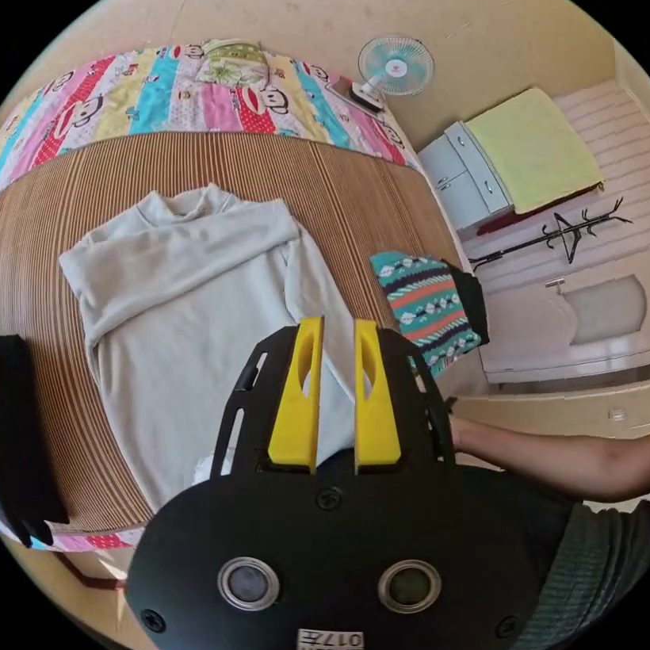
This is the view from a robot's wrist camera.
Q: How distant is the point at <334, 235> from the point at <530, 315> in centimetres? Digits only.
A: 219.5
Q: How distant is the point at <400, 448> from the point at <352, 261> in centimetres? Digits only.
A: 51.6
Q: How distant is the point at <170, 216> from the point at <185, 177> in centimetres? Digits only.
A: 12.5
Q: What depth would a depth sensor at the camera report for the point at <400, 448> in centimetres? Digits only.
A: 6.1
